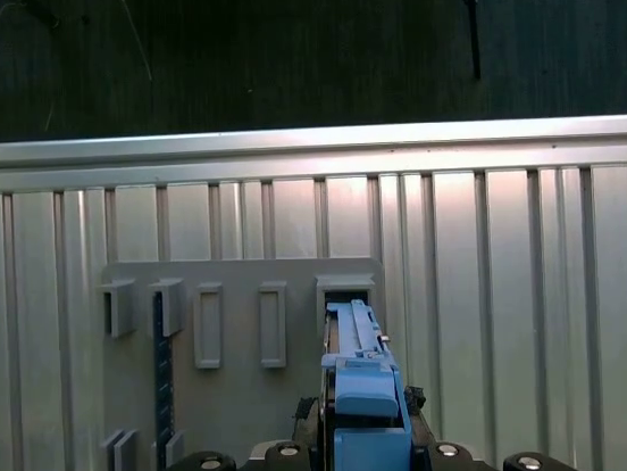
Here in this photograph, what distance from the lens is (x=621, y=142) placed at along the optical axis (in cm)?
32.4

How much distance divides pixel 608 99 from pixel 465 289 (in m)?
1.100

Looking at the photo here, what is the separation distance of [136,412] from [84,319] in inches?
3.13

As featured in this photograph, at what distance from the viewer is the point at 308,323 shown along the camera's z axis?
32.6 cm

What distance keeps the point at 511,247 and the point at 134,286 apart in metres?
0.279

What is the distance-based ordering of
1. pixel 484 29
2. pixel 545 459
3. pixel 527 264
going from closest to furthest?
1. pixel 545 459
2. pixel 527 264
3. pixel 484 29

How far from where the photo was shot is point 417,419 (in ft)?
0.446

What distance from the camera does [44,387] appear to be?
34.5 cm

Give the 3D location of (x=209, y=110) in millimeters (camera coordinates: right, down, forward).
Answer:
(-268, -322, 1167)

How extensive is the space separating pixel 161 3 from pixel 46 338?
1088 millimetres

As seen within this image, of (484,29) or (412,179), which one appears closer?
(412,179)

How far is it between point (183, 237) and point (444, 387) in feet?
0.737

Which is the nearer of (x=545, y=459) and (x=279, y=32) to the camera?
(x=545, y=459)

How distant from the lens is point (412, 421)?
0.135 metres

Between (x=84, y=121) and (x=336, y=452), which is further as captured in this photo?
(x=84, y=121)

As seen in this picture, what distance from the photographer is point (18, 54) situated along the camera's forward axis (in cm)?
119.0

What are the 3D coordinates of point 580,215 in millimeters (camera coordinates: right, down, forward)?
(200, -15, 326)

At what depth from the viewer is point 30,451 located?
34.6 cm

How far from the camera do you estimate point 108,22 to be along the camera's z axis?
1.177 meters

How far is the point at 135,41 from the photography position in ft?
3.853

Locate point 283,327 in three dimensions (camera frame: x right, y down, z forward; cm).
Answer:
(-2.1, 6.5, 32.2)

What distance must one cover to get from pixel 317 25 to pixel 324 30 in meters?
0.021

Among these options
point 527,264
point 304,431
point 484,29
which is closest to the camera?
point 304,431
